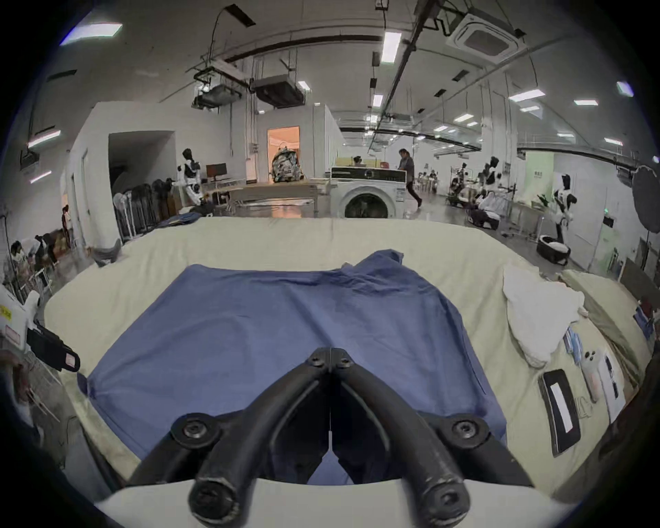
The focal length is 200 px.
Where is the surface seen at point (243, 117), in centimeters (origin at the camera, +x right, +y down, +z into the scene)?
(-267.6, -451.7, 453.4)

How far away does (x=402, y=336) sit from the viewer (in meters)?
0.299

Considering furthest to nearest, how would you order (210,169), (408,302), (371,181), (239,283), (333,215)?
(210,169), (333,215), (371,181), (239,283), (408,302)

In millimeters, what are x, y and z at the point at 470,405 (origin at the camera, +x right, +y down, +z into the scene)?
(186, 188, 169)

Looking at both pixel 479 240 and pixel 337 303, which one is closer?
pixel 337 303

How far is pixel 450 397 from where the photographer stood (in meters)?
0.189

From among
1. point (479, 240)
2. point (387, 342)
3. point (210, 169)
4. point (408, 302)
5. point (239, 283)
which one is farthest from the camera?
point (210, 169)

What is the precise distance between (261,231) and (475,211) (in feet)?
13.755

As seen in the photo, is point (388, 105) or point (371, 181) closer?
point (371, 181)

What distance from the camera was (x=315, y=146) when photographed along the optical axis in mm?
5518

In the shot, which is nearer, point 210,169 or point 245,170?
point 210,169

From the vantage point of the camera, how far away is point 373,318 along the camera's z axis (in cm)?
34.1

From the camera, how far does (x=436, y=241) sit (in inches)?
26.57

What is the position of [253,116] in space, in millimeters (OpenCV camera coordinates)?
(-2493, -4809, 4874)

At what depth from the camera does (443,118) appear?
17.704 feet

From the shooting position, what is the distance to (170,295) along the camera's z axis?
370 millimetres

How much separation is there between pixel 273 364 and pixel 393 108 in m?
8.762

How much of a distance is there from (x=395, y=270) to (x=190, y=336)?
0.451 meters

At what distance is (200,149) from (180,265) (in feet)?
18.848

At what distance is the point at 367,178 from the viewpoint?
4.456 feet

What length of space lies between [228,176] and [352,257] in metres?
6.389

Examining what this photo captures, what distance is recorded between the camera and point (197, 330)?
30.0cm

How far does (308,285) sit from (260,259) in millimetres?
207
